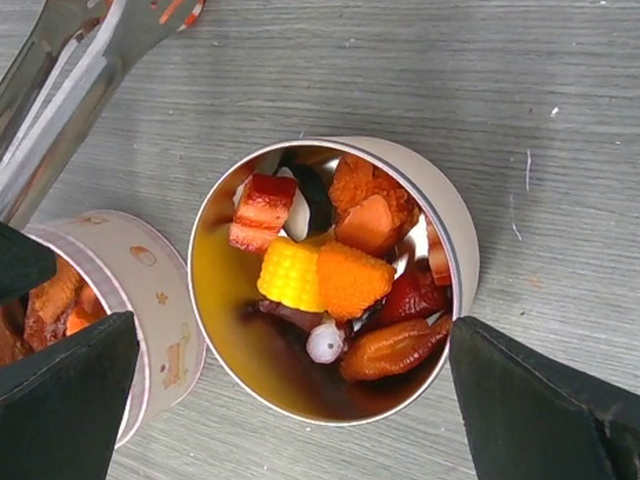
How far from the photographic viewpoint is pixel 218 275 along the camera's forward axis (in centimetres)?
24.8

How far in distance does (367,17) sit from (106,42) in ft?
0.371

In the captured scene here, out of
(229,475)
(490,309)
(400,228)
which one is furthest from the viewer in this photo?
(229,475)

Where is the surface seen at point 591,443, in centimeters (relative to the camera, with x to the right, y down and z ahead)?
(3.9, 2.9, 7.7)

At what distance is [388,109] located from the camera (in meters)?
0.251

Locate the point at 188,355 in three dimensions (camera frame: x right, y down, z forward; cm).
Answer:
(-7.5, 6.6, 30.3)

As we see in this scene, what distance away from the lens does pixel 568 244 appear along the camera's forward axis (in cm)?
23.2

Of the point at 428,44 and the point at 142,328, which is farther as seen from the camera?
the point at 142,328

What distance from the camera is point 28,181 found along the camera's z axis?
22.5cm

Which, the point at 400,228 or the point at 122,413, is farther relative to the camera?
the point at 400,228

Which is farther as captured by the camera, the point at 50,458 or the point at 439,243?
the point at 439,243

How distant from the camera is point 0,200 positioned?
22.4cm

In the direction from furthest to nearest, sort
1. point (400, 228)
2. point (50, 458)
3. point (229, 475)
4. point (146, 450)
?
1. point (146, 450)
2. point (229, 475)
3. point (400, 228)
4. point (50, 458)

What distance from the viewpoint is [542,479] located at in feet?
0.304

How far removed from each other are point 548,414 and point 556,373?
0.011 meters

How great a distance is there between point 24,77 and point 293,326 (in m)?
0.165

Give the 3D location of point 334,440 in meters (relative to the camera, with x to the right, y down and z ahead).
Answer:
(0.008, 0.112, 0.298)

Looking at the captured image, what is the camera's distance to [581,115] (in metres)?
0.221

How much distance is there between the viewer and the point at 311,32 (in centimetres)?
25.8

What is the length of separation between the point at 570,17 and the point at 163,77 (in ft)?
0.653

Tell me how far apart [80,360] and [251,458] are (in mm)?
241

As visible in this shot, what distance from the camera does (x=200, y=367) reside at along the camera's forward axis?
323 millimetres
